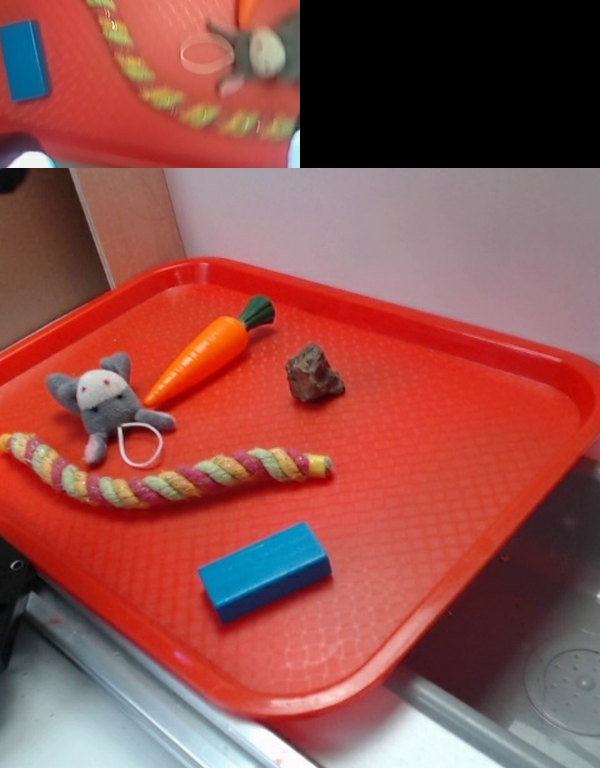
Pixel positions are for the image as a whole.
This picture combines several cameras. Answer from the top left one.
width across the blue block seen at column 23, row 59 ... 3.4 cm
